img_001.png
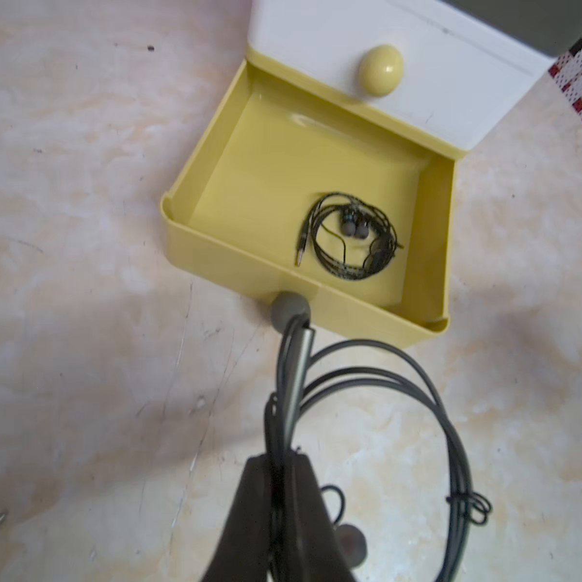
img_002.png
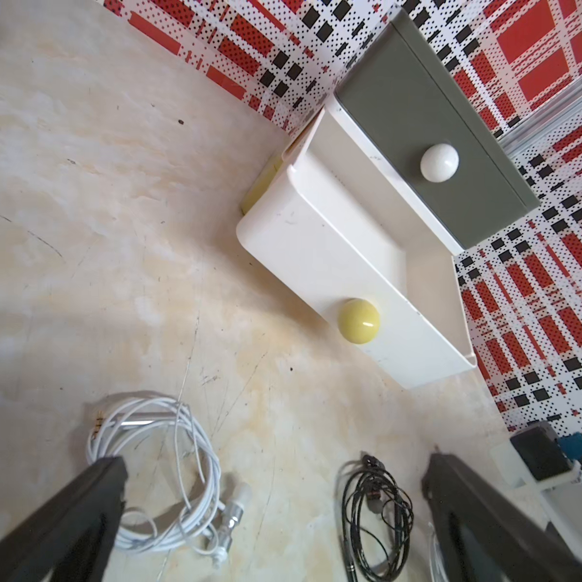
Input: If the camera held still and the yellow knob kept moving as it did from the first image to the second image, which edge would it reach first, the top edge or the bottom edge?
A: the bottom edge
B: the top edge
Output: A
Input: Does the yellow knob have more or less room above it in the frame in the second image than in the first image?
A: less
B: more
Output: B
